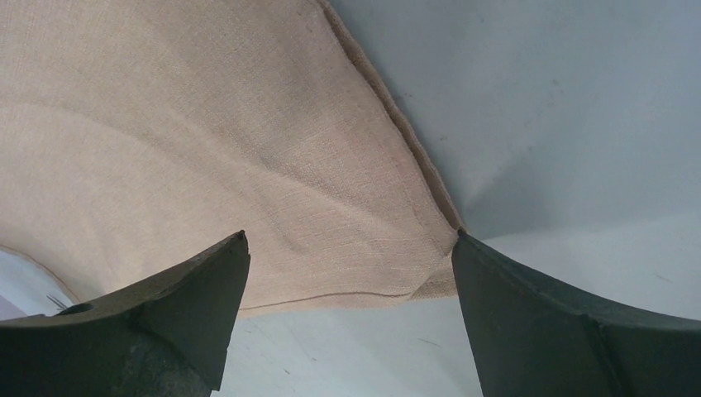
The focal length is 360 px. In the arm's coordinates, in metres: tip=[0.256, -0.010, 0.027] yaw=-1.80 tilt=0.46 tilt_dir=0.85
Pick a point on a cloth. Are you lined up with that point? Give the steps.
Cloth: pixel (202, 120)
Where the gripper would land: (365, 213)
Offset right in the picture ≈ -0.082 m
Offset up in the picture ≈ 0.030 m
Picture right, in the arm's axes = (cos(yaw), sin(yaw)) = (cos(-1.80), sin(-1.80)) = (-0.227, -0.974)
Picture up, in the arm's axes = (-sin(yaw), cos(yaw)) = (0.974, -0.227)
Move = offset right · picture right + offset up · picture up = -0.082 · (-0.227, -0.974) + 0.030 · (0.974, -0.227) = (0.048, 0.073) m
Target = tip + move = (0.256, -0.010) + (0.048, 0.073) = (0.304, 0.063) m
Distance to move = √(0.048² + 0.073²) = 0.087 m
Lined up (within 0.02 m)? 0.087 ≥ 0.02, so no
